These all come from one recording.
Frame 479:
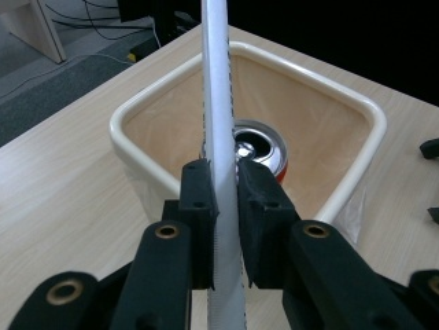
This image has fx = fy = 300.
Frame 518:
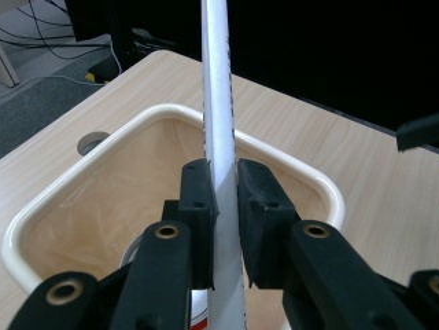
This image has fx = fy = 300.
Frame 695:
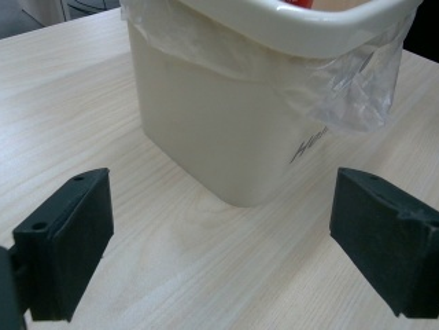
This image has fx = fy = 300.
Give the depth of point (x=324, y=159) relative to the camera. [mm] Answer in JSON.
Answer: {"value_mm": 285}
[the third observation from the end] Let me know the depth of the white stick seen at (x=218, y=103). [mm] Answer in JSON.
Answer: {"value_mm": 128}
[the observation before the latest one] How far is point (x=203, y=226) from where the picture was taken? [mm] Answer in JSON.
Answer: {"value_mm": 76}
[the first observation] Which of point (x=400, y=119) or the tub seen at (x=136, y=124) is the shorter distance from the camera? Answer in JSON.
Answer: {"value": "tub seen at (x=136, y=124)"}
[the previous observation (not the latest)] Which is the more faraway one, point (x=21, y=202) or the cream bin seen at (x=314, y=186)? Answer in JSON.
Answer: {"value": "point (x=21, y=202)"}
